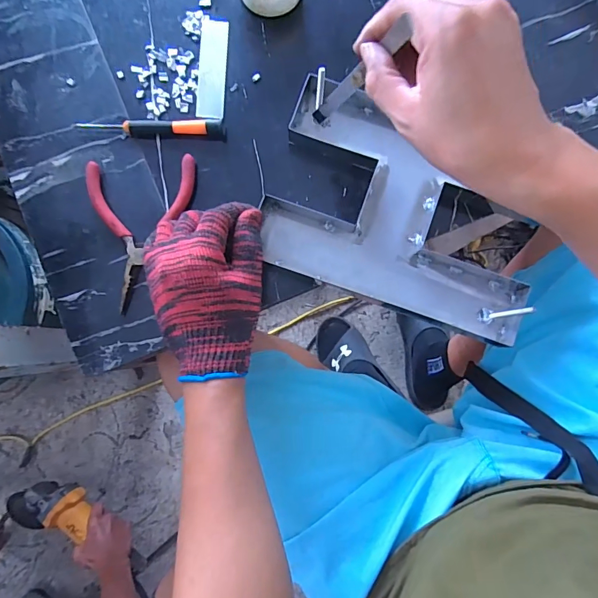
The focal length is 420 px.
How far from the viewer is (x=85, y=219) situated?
1.298 feet

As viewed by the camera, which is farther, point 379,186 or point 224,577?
point 379,186

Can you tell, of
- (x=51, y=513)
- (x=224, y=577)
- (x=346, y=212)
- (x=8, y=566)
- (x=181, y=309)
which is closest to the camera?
(x=224, y=577)

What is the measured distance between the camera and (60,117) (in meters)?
0.409

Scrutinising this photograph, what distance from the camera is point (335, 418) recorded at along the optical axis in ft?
1.512

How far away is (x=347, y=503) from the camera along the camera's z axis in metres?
0.420

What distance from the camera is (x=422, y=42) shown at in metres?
0.237

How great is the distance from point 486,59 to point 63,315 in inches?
15.32

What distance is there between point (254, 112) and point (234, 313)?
21.0cm

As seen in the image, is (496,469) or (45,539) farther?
(45,539)

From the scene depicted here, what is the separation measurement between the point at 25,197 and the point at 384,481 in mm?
454

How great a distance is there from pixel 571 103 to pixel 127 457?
39.54 inches

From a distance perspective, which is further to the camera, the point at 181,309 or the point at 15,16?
the point at 15,16

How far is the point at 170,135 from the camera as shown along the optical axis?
1.340 ft

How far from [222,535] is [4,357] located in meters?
0.319

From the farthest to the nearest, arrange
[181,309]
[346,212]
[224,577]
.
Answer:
[346,212] > [181,309] > [224,577]

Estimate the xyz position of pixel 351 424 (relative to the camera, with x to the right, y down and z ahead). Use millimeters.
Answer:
(58, 139, 464)

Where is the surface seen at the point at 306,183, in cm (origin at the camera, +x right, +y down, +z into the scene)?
(0.8, -11.2, 40.5)

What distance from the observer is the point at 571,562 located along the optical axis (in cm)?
27.2

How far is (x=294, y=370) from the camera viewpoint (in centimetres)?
47.1

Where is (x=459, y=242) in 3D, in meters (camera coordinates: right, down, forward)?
(0.340, -0.121, 0.887)

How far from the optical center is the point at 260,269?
355mm

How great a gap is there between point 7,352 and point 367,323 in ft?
2.310
